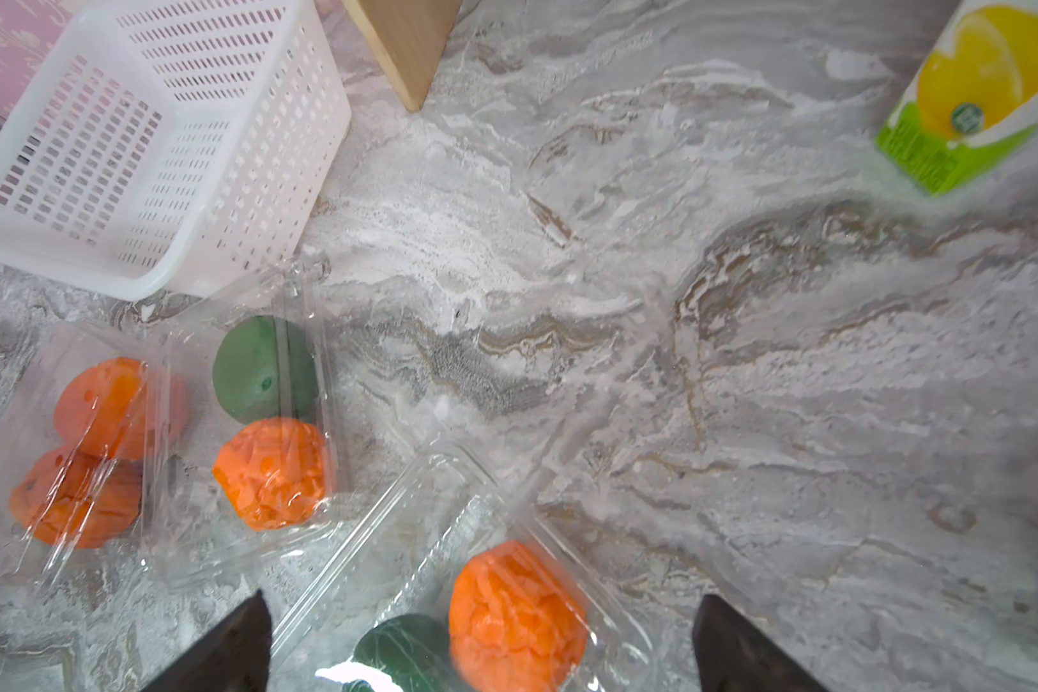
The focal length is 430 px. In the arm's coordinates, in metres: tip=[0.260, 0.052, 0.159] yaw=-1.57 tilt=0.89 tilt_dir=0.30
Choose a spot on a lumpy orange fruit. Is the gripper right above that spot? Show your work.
Lumpy orange fruit: at (515, 613)
Spot straight below the gripper: (562, 589)
Offset right in the picture ~ -0.019 m
Offset up in the picture ~ -0.009 m
Picture right, in the arm's axes = (cos(yaw), sin(yaw)) = (cos(-1.57), sin(-1.57)) = (0.001, -1.000)
Picture up, in the arm's axes = (-sin(yaw), cos(yaw)) = (1.000, 0.001)
Move = offset right * picture right + offset up * picture up = -0.019 * (0.001, -1.000) + (-0.009) * (1.000, 0.001) = (-0.009, 0.019) m
Target = tip + move = (0.260, 0.052) + (-0.009, 0.019) = (0.251, 0.071) m
Length of the move = sqrt((-0.009)**2 + 0.019**2) = 0.021 m
Lined up (within 0.02 m)? 0.021 >= 0.02, so no
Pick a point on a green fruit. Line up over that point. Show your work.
Green fruit: at (255, 392)
Spot straight below the gripper: (562, 589)
Offset right in the picture ~ -0.184 m
Offset up in the picture ~ 0.103 m
Picture right, in the arm's axes = (cos(yaw), sin(yaw)) = (cos(-1.57), sin(-1.57)) = (0.001, -1.000)
Picture up, in the arm's axes = (-sin(yaw), cos(yaw)) = (1.000, 0.001)
Move = offset right * picture right + offset up * picture up = -0.184 * (0.001, -1.000) + 0.103 * (1.000, 0.001) = (0.103, 0.184) m
Target = tip + move = (0.260, 0.052) + (0.103, 0.184) = (0.363, 0.236) m
Length of the move = sqrt(0.103**2 + 0.184**2) = 0.211 m
Lined up to begin with (within 0.02 m)? 0.211 >= 0.02, so no
